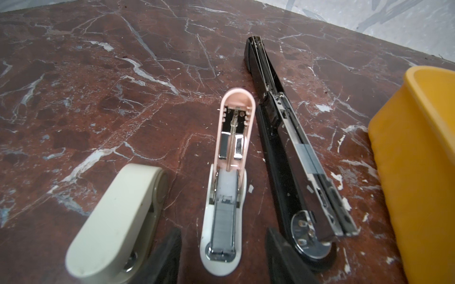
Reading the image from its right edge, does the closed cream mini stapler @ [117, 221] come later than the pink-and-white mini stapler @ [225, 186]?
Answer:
Yes
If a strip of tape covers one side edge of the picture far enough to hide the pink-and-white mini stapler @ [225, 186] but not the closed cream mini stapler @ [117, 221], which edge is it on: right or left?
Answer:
Right
